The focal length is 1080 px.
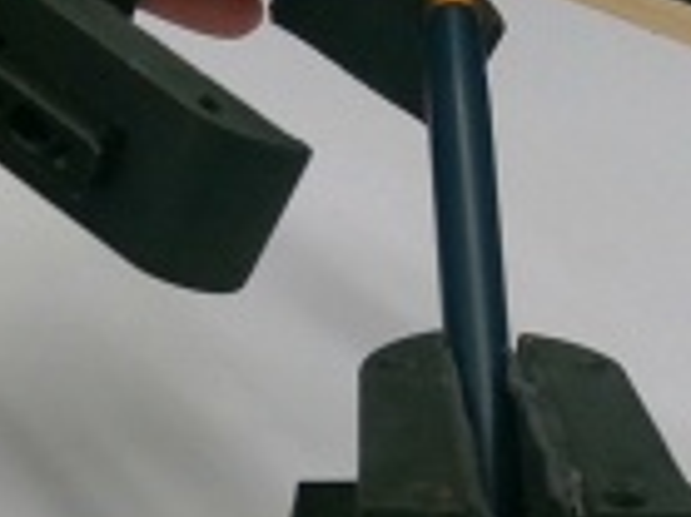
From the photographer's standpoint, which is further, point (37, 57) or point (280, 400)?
point (280, 400)

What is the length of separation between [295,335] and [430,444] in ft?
0.73

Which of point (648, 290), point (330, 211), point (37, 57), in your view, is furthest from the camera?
point (330, 211)

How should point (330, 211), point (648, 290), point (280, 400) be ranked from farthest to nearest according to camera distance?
point (330, 211), point (648, 290), point (280, 400)

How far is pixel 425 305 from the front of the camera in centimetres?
31.9

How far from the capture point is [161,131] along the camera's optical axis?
0.12 meters

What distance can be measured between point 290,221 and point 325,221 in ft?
0.04

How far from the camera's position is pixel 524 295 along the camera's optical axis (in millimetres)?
325

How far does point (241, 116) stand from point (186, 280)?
0.068 feet

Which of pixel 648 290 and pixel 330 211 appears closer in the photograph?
pixel 648 290

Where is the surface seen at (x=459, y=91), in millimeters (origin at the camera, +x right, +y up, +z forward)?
(13, 18, 123)

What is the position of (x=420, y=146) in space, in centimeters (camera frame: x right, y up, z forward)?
(2.8, 4.1, 40.7)

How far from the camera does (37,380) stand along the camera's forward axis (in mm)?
285

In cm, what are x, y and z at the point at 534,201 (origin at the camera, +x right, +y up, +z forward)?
(6.6, 1.9, 37.4)

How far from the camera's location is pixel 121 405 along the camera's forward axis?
0.28m

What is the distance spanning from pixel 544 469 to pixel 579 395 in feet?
0.04

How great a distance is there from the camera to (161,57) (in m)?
0.12

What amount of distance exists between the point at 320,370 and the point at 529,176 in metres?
0.14

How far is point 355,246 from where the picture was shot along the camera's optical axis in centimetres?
34.6

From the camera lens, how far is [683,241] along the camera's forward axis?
13.86 inches

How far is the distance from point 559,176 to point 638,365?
0.11 meters

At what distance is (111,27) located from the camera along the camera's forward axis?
0.410ft
